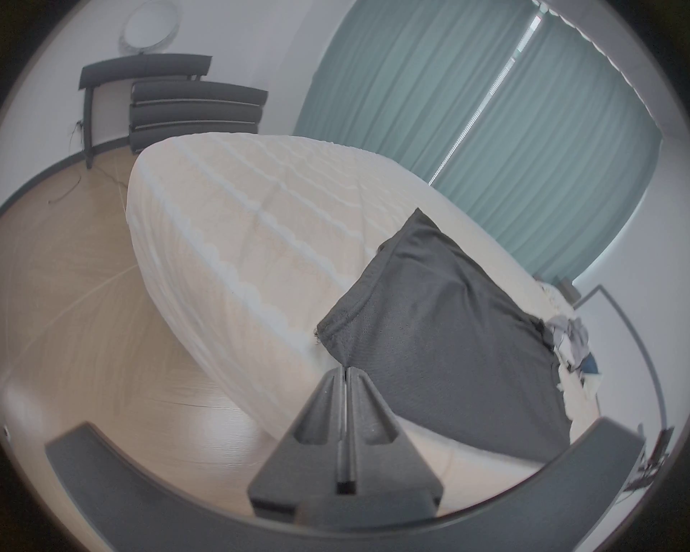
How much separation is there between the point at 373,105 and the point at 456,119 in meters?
0.746

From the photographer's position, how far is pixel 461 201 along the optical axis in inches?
54.17

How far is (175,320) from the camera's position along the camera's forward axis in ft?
0.750

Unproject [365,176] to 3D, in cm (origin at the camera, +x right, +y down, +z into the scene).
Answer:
(6.0, -28.7, 49.6)

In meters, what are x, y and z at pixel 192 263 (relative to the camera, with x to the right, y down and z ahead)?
(-0.144, -0.013, 0.146)

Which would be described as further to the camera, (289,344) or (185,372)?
(185,372)

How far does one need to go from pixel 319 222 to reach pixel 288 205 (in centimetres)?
4.7

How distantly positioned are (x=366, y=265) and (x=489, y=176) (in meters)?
1.694

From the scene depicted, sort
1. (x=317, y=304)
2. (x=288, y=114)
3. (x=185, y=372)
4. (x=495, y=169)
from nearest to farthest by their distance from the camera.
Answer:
(x=317, y=304) → (x=185, y=372) → (x=495, y=169) → (x=288, y=114)

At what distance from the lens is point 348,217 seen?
0.276 metres

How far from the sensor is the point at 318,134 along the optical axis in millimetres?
1741

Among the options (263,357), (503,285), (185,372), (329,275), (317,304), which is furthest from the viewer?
(503,285)

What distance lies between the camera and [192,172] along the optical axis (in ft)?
0.627

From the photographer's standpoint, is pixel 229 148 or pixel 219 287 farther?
pixel 229 148

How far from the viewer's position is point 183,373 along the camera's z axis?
355 mm

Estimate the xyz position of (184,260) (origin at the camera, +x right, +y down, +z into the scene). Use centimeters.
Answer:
(-15.7, -1.7, 14.8)

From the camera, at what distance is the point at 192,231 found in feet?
0.500

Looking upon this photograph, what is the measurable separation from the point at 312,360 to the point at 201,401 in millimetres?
462

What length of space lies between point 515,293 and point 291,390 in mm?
701

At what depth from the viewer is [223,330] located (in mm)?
143

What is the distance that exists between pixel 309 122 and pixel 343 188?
6.889 feet

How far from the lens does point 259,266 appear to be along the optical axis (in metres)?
0.158
